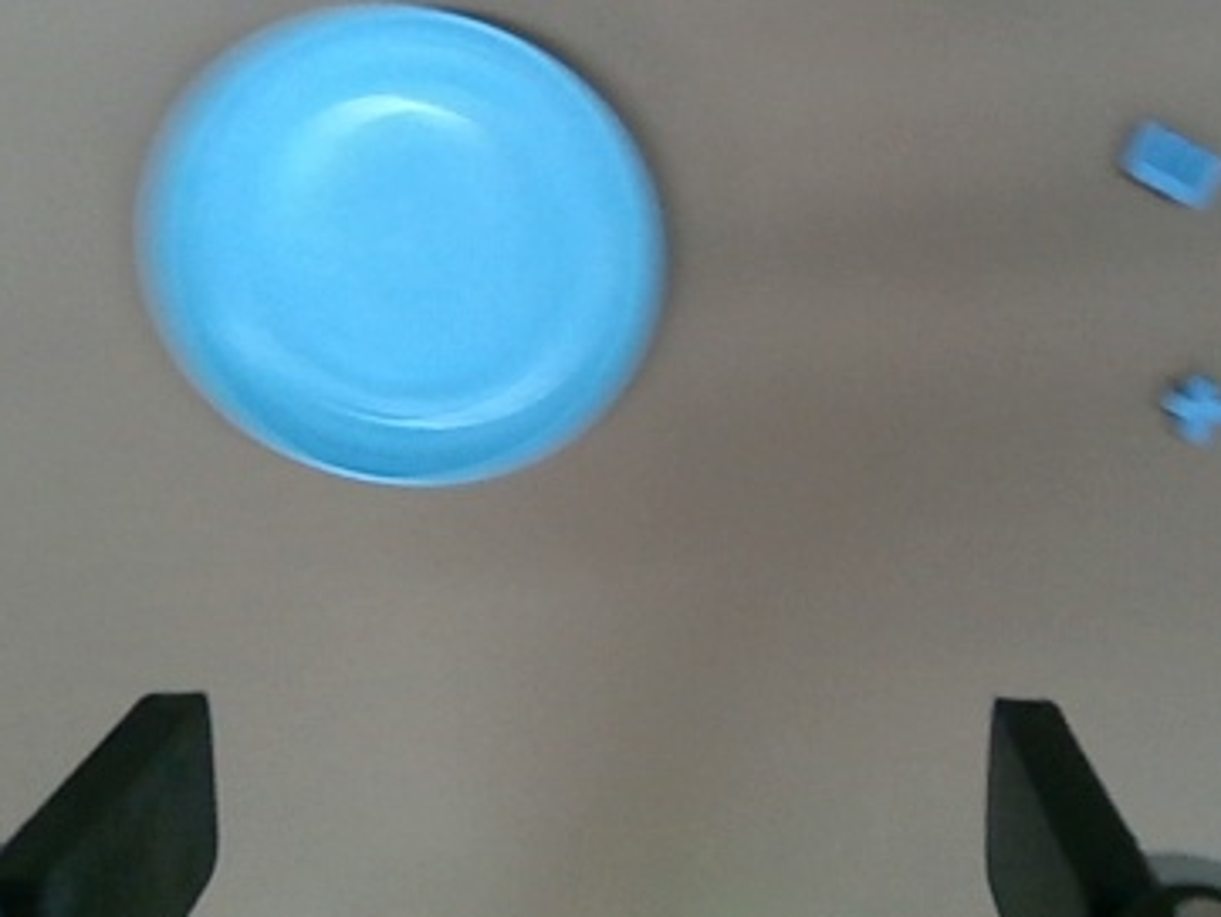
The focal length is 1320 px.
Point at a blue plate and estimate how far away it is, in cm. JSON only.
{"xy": [397, 214], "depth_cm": 54.3}
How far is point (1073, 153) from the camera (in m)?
0.56
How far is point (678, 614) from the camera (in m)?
0.61
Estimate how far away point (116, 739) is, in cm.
13.7
